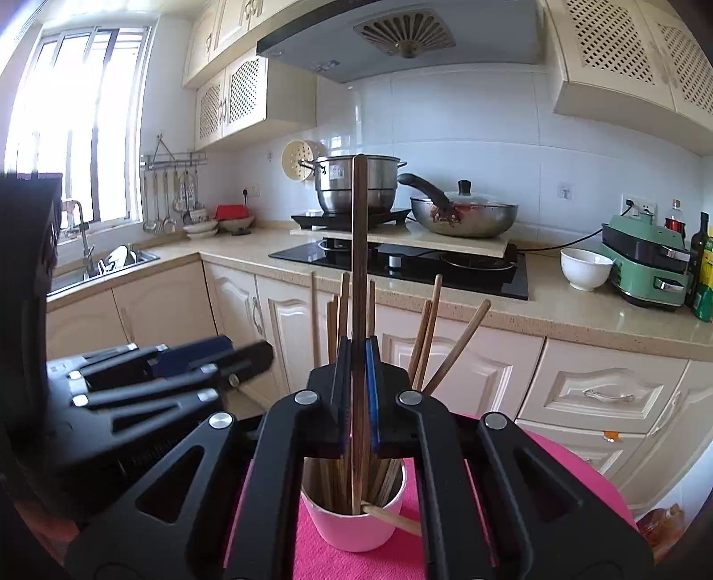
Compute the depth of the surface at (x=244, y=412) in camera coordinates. 113.0 centimetres.
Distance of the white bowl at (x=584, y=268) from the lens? 46.1 centimetres.
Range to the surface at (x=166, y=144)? 117.2 centimetres.
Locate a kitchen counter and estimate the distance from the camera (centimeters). (x=579, y=308), 41.5 centimetres
